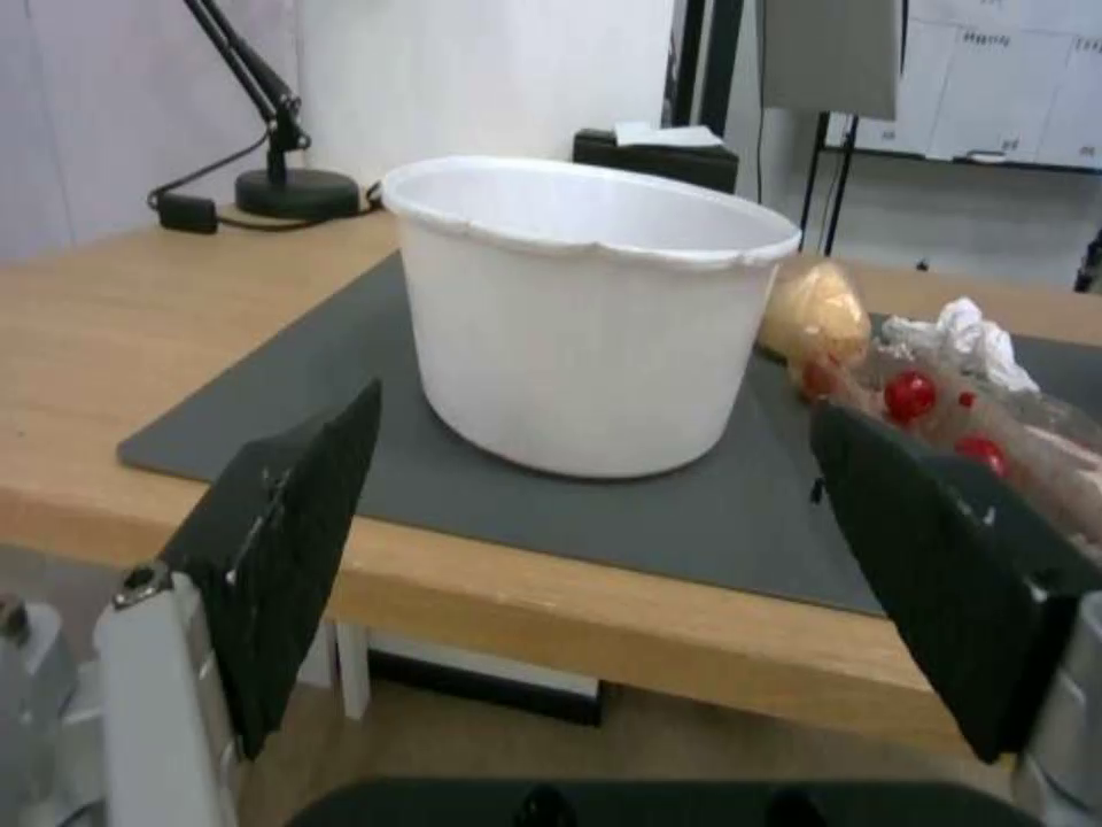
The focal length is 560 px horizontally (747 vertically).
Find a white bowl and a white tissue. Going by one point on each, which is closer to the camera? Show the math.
White bowl: at (587, 300), depth ≈ 24.1 cm
White tissue: at (962, 334), depth ≈ 43.4 cm
Depths: 24.1 < 43.4
Closer to the camera: white bowl
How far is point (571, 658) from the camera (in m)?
0.228
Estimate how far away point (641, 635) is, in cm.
21.9
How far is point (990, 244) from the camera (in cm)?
274.3
